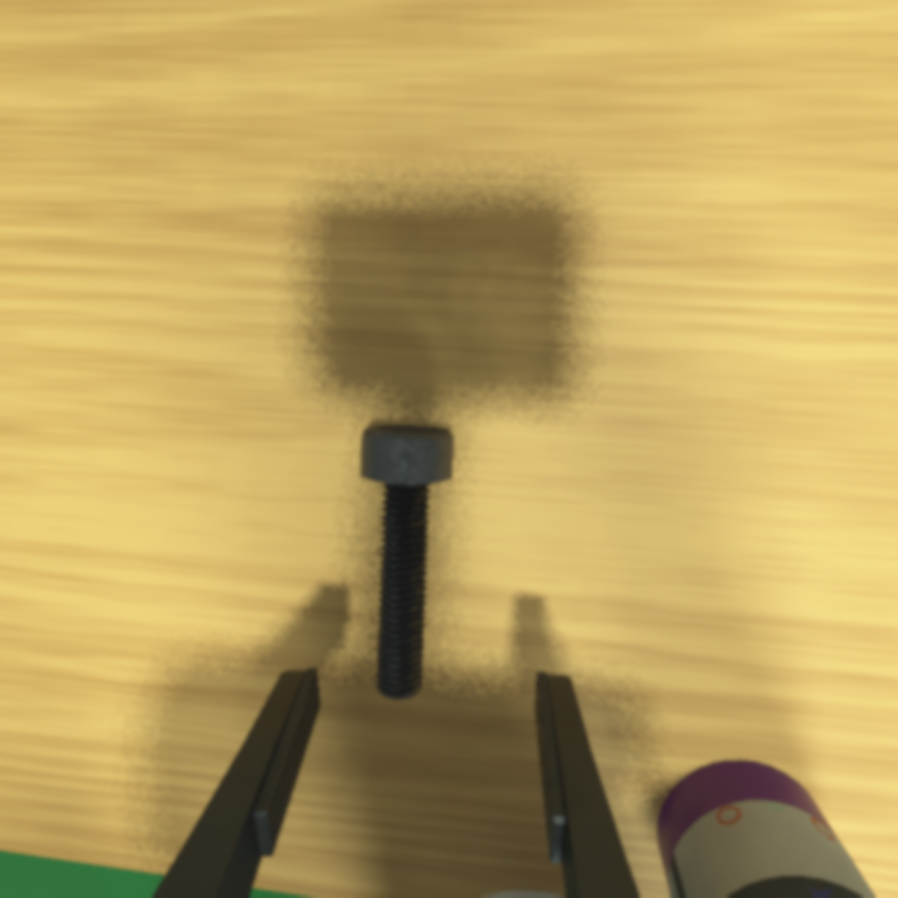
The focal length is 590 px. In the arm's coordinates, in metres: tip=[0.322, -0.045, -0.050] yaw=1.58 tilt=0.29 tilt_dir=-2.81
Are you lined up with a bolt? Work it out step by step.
Bolt: at (404, 542)
Going straight down, the gripper lands at: (455, 606)
Offset right in the image ≈ -0.010 m
Offset up in the image ≈ 0.022 m
Image right, in the arm's axes = (cos(yaw), sin(yaw)) = (cos(1.58), sin(1.58)) = (-0.009, 1.000)
Image up, in the arm's axes = (-sin(yaw), cos(yaw)) = (-1.000, -0.009)
Move = offset right · image right + offset up · image up = -0.010 · (-0.009, 1.000) + 0.022 · (-1.000, -0.009) = (-0.022, -0.010) m
New position = tip + move = (0.322, -0.045) + (-0.022, -0.010) = (0.300, -0.055) m
Length of the move = √((-0.022)² + (-0.010)²) = 0.024 m
Lined up (within 0.02 m)? 0.024 ≥ 0.02, so no
